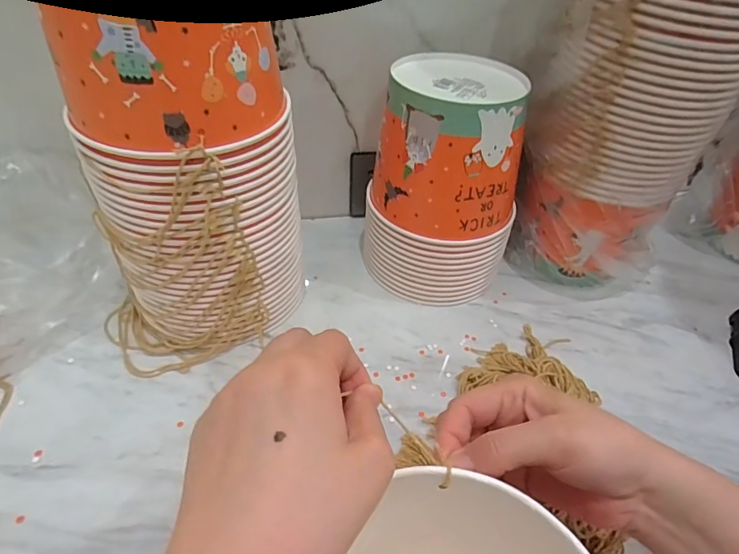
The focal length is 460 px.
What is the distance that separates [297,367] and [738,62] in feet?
1.382

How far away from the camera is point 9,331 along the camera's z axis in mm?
406

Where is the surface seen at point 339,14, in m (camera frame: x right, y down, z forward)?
(-0.029, -0.267, 0.471)

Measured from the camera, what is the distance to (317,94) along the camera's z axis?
0.512 m

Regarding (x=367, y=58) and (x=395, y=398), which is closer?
(x=395, y=398)

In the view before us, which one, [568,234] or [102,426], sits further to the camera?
[568,234]

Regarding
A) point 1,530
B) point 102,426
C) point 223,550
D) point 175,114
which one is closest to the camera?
point 223,550

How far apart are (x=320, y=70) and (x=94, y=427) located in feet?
1.311

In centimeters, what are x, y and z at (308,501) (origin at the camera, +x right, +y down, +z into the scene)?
(-2.1, 8.1, 16.7)

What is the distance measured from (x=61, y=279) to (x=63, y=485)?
0.628 ft

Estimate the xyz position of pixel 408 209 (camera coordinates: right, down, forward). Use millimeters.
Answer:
(39, -66, 447)

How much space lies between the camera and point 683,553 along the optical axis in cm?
24.1

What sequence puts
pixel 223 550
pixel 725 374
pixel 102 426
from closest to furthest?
pixel 223 550 → pixel 102 426 → pixel 725 374

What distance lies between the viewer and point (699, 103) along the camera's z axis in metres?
0.364

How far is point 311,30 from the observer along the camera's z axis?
0.471m

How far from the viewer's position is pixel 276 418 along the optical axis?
0.608 ft

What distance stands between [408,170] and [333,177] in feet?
0.558

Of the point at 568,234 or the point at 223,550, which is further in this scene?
the point at 568,234

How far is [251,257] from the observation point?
401 millimetres

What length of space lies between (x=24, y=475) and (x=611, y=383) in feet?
1.658

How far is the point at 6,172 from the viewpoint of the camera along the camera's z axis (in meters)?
0.417

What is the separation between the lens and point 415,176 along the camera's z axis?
0.425 metres

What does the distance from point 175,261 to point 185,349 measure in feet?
0.353
